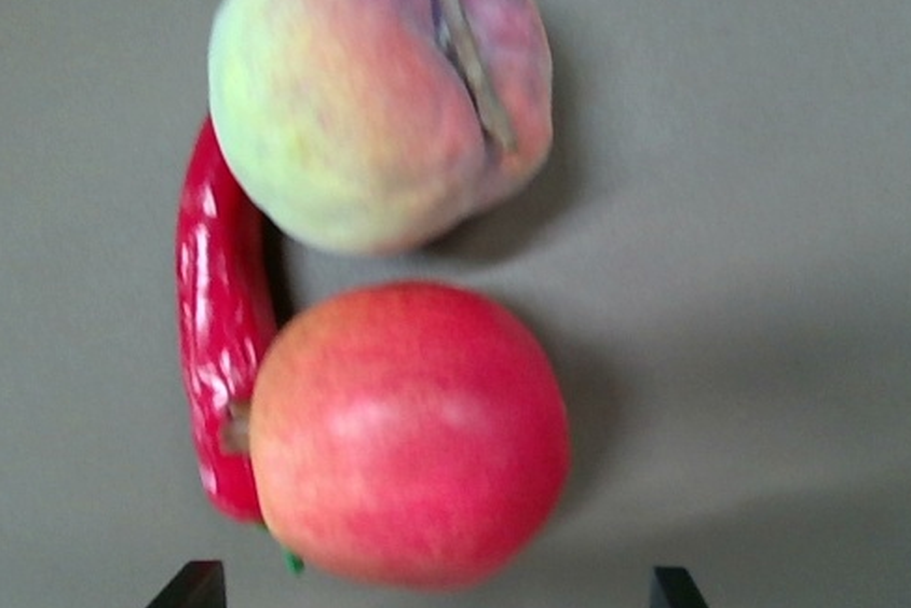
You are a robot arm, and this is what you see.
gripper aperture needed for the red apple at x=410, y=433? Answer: 2.9 in
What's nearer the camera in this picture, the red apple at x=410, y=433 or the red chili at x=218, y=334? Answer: the red apple
